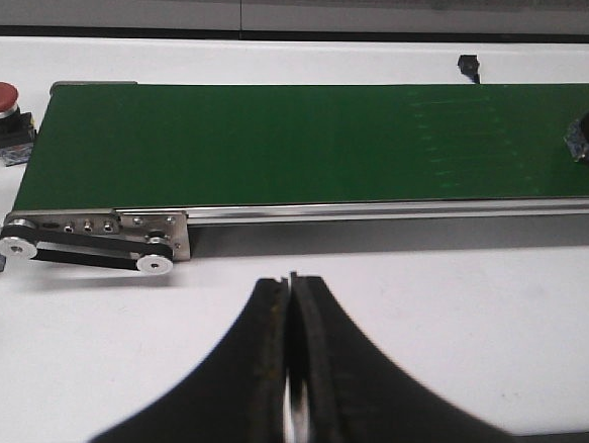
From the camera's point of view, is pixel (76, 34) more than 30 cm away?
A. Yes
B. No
A

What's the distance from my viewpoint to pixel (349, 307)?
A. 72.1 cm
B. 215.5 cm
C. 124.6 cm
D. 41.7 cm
D

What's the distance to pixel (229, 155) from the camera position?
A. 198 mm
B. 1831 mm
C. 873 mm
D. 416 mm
D

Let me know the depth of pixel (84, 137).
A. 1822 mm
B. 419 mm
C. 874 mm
B

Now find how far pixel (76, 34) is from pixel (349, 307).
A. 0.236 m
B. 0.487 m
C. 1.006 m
B

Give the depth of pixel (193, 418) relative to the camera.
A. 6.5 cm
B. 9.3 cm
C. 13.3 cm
A

